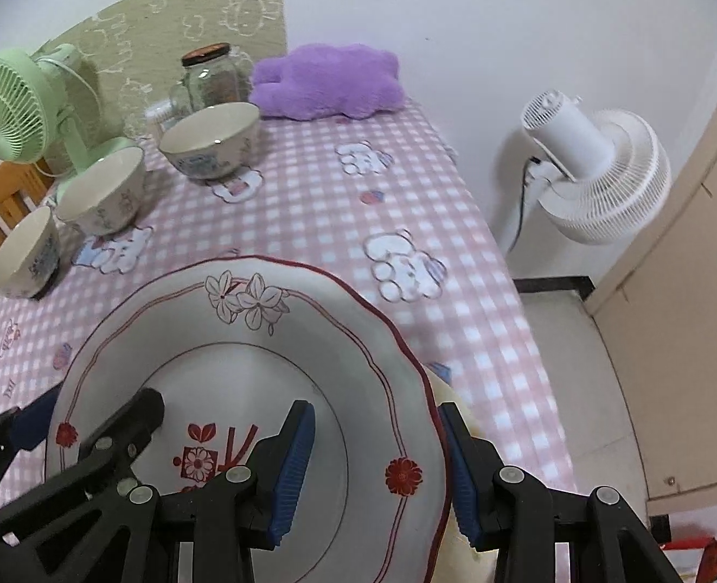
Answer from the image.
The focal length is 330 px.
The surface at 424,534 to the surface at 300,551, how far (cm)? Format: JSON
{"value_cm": 5.4}

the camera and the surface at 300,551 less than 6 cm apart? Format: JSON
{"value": false}

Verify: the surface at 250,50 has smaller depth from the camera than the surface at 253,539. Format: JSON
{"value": false}

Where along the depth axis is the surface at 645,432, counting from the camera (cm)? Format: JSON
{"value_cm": 76.5}

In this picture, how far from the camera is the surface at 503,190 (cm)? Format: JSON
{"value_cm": 72.7}

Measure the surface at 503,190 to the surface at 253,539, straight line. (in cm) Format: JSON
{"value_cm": 82.2}

